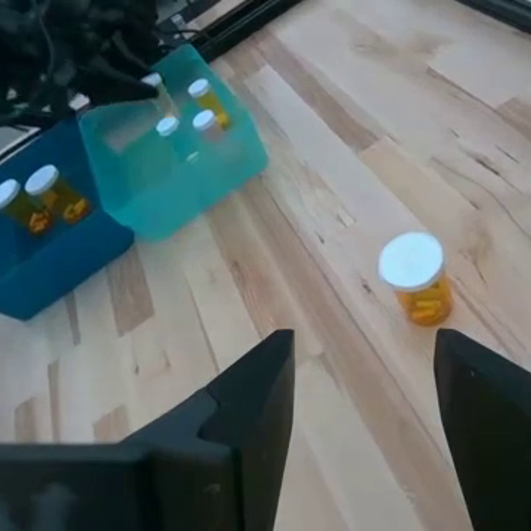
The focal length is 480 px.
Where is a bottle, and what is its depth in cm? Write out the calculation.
Position in the image: (412, 252)
Edges: (390, 284), (444, 274)
Size in pixels = √((444 − 390)² + (284 − 274)²) = 55 px
Actual size ≈ 3.7 cm
Depth = focal length × actual size / size in pixels = 480 × 3.7 / 55 = 32.3 cm
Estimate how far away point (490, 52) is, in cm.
52.5
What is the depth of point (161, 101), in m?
0.624
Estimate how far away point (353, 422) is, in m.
0.353
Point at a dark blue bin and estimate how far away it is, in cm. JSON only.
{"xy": [25, 267], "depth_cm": 50.9}
